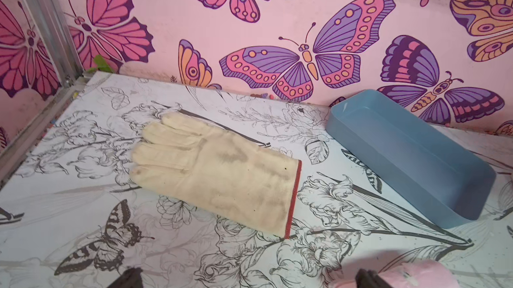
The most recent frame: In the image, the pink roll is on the right.
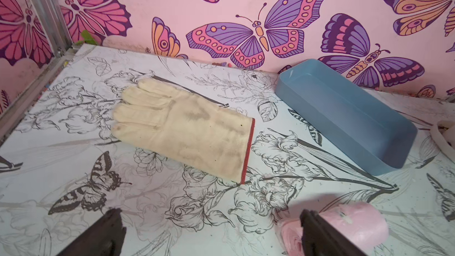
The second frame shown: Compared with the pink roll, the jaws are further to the left in the image.
